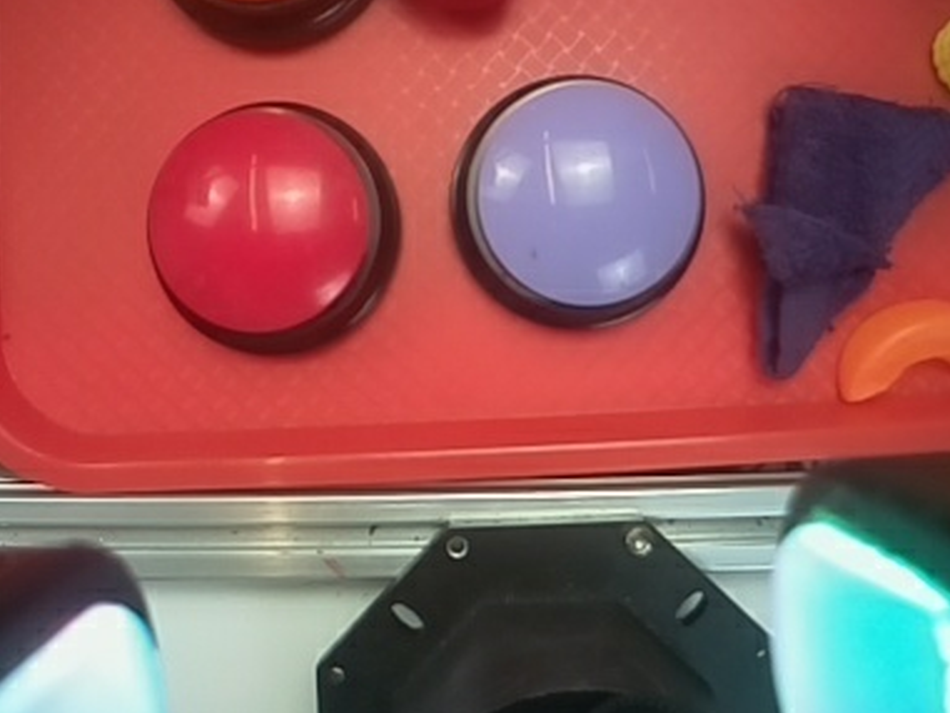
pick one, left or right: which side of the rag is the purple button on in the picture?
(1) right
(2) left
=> 2
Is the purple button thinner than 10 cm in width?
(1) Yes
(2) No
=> 1
